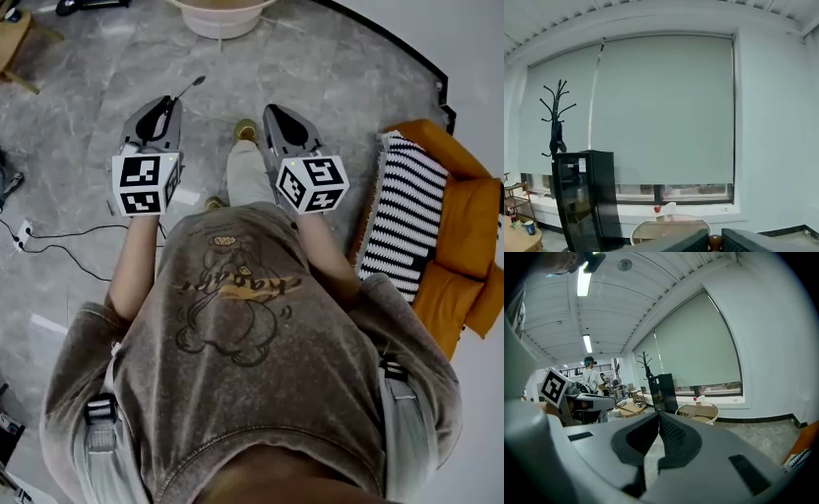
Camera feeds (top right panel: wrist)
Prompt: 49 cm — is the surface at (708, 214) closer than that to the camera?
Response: no

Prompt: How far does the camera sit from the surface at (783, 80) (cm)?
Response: 126.8

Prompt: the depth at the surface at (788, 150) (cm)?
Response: 111.5

